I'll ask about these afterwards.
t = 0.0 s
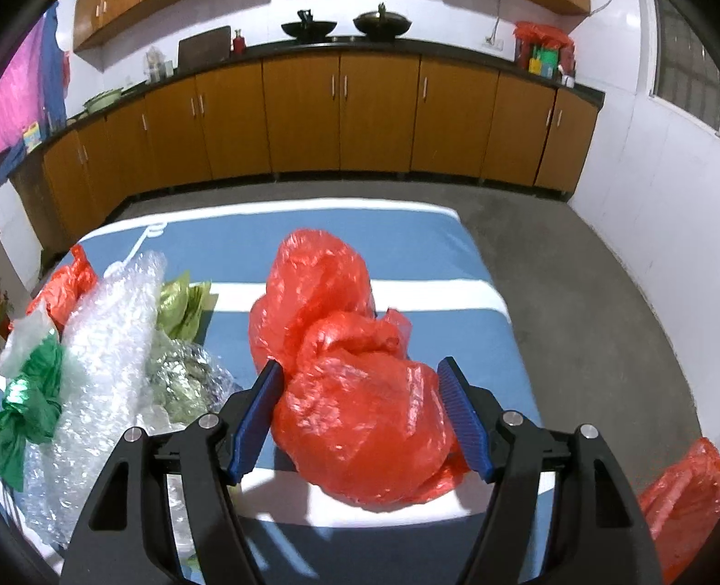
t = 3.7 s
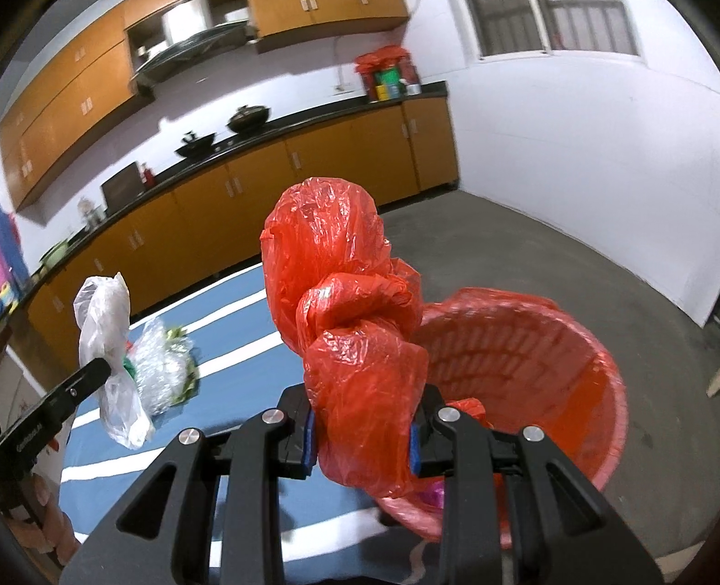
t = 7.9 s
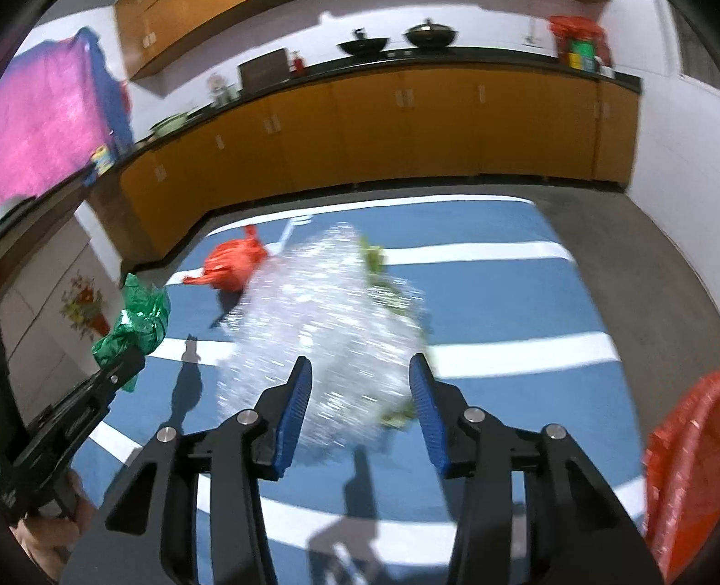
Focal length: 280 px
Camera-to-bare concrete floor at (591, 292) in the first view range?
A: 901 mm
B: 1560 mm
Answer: A
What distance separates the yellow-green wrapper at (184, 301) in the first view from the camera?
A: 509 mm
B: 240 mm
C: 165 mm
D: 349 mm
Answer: C
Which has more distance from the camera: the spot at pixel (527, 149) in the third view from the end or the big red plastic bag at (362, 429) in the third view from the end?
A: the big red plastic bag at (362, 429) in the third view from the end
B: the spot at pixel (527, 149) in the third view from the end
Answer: B
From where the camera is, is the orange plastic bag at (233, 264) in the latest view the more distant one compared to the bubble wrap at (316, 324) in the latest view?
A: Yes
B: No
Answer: A
